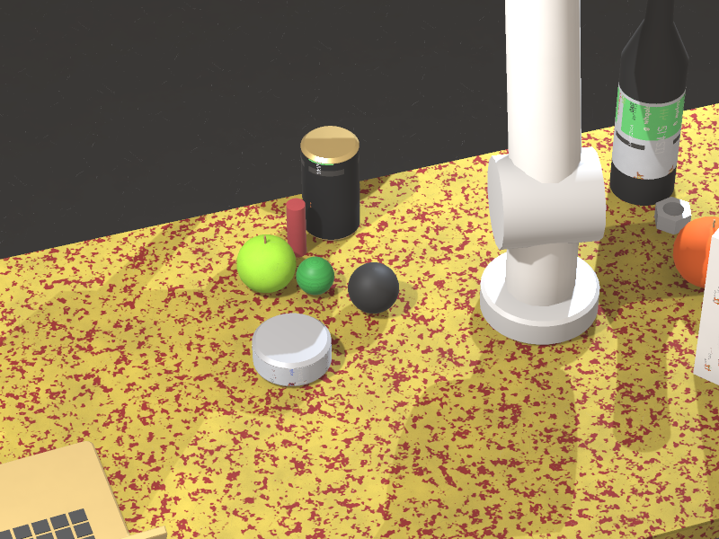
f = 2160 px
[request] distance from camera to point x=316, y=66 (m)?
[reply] 4.28
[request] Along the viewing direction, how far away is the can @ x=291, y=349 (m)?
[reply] 2.29
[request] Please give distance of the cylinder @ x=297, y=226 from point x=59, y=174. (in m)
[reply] 1.69
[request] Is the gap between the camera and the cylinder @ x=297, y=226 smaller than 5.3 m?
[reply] Yep.
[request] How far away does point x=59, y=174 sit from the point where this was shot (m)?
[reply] 4.03
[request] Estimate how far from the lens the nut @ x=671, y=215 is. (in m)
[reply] 2.50
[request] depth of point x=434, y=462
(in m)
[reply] 2.22
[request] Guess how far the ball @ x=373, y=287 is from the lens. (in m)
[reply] 2.35
